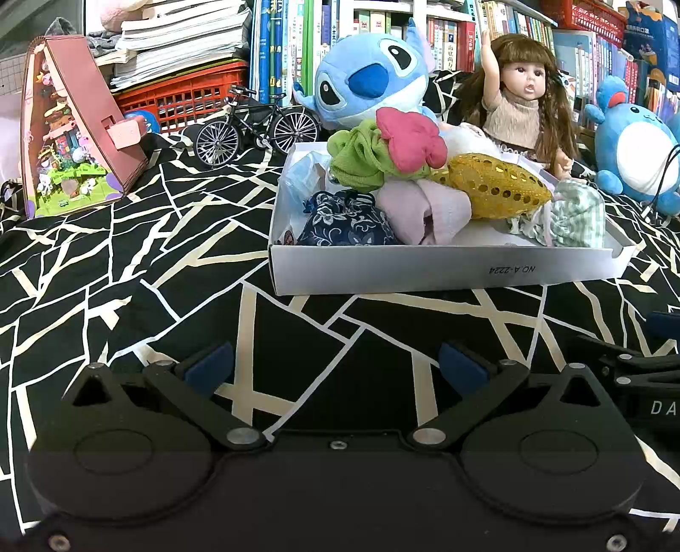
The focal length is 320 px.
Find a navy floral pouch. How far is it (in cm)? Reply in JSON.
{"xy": [347, 221], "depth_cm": 19.1}
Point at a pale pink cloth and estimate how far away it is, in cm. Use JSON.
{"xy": [429, 208], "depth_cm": 19.2}
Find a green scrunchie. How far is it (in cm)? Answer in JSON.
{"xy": [361, 159], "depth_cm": 20.0}
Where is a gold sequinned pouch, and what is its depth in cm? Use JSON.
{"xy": [493, 191], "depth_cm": 18.7}
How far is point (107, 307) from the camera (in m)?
0.168
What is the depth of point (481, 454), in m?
0.049
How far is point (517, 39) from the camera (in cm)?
30.4
